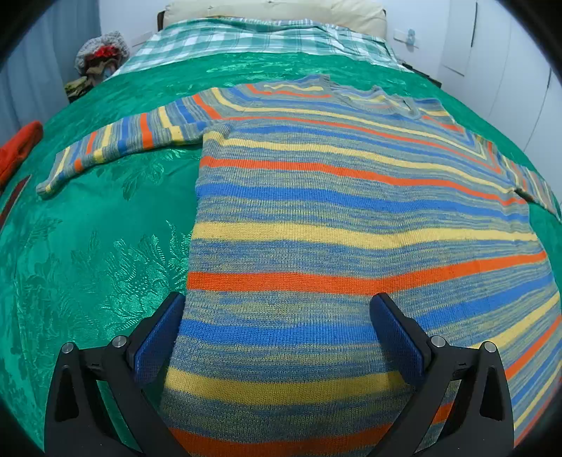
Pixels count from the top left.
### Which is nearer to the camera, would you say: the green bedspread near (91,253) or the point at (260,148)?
the green bedspread near (91,253)

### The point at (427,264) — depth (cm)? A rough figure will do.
approximately 10 centimeters

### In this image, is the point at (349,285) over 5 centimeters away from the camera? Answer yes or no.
yes

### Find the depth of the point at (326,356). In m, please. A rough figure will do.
approximately 0.08 meters

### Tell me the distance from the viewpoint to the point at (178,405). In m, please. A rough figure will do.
approximately 0.06 meters

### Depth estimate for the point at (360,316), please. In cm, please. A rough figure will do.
approximately 9 centimeters

